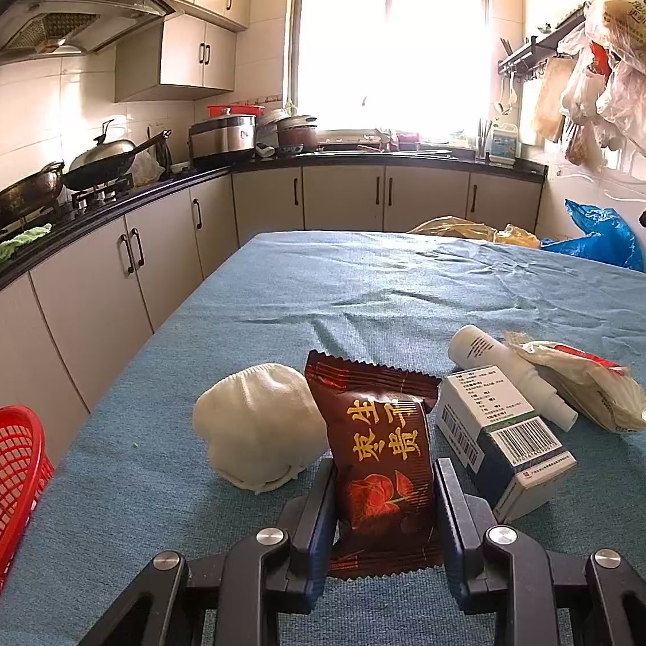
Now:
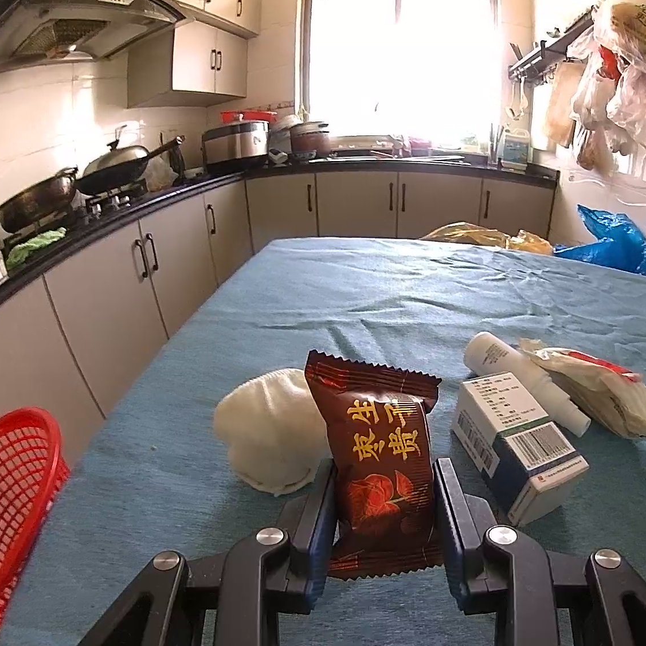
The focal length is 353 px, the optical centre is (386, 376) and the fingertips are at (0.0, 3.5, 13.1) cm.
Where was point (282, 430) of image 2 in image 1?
[262, 426]
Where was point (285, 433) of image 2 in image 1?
[265, 429]
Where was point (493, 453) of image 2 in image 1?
[478, 448]
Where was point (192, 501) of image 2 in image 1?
[173, 500]
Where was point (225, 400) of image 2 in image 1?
[204, 396]
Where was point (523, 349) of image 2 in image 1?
[509, 342]
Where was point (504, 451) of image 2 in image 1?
[489, 446]
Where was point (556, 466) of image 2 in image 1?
[543, 461]
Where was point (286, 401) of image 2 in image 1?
[265, 397]
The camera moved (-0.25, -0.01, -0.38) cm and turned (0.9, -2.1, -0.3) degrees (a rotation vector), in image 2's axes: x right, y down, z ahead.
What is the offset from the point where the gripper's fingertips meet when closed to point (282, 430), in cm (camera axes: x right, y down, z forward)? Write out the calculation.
In image 1: (262, 426)
Lens distortion: small
Corrected for the turn = (262, 426) rotated by (-0.9, 2.1, 0.3) degrees = (276, 430)
Shift in x = 276 - 282 = -6 px, too small to triangulate
Estimated depth ≈ 14.6 cm
Right of the camera ≈ -4.5 cm
Down from the camera ≈ 2.3 cm
Offset = (right, down, depth) - fingertips = (-4.5, 2.3, 14.6) - (0.0, 3.5, 13.1) = (-4.5, -1.2, 1.5) cm
Would the fingertips close on that exact spot? no
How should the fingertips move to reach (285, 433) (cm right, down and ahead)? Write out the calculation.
In image 1: (265, 429)
Lens distortion: small
Corrected for the turn = (265, 429) rotated by (-0.9, 2.1, 0.3) degrees = (279, 433)
Shift in x = 279 - 285 = -6 px, too small to triangulate
Estimated depth ≈ 14.7 cm
Right of the camera ≈ -4.4 cm
Down from the camera ≈ 2.5 cm
Offset = (right, down, depth) - fingertips = (-4.4, 2.5, 14.7) - (0.0, 3.5, 13.1) = (-4.4, -1.0, 1.6) cm
Would the fingertips close on that exact spot? no
